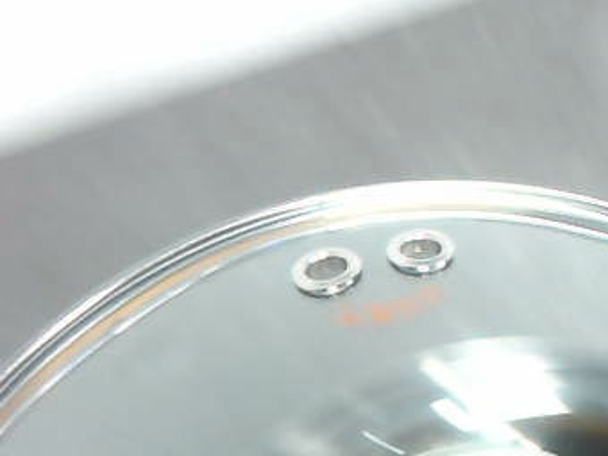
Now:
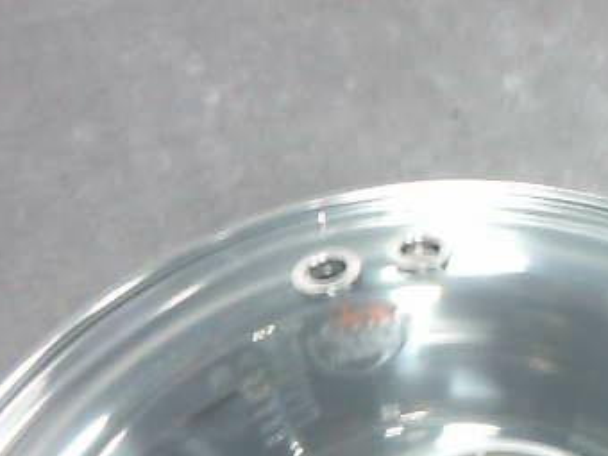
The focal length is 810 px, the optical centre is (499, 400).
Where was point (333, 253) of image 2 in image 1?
moved
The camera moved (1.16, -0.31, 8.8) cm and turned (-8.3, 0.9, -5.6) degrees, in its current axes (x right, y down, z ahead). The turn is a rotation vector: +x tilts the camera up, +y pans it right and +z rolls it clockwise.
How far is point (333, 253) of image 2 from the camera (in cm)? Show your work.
Match in image 1: it moved, so can't triangulate
Estimated depth ≈ 21.0 cm
